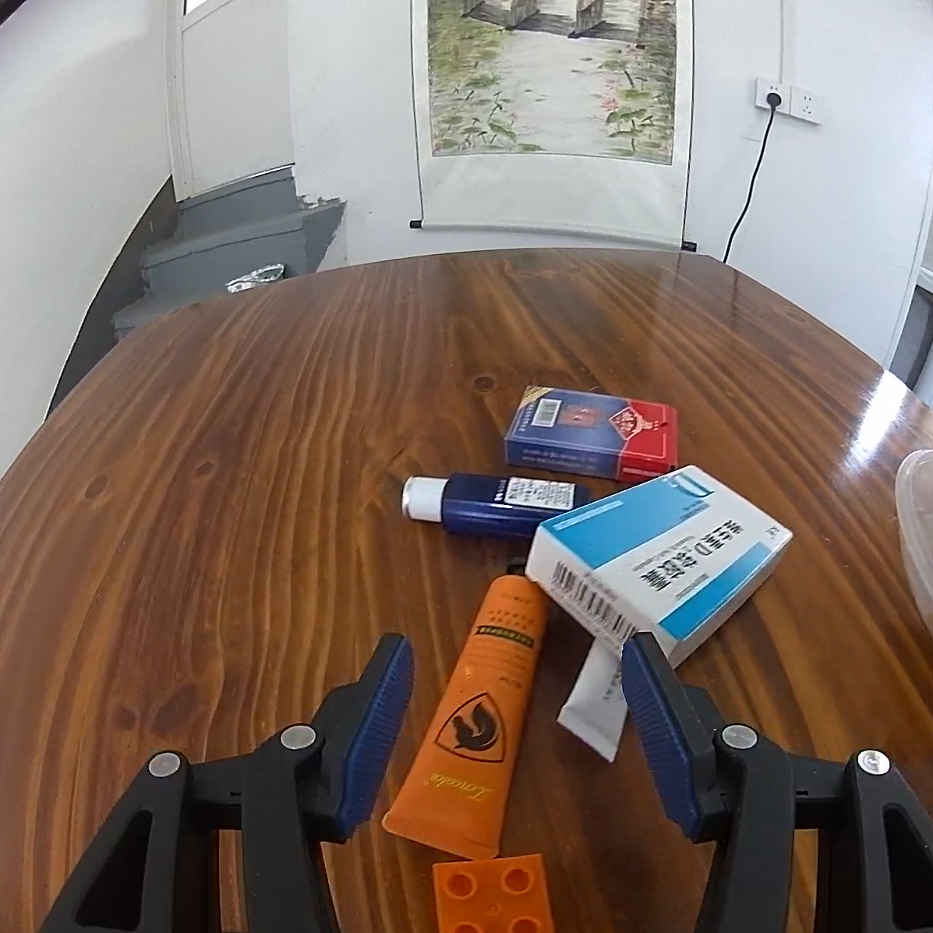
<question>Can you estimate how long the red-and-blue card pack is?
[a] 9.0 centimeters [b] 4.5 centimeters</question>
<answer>[a]</answer>
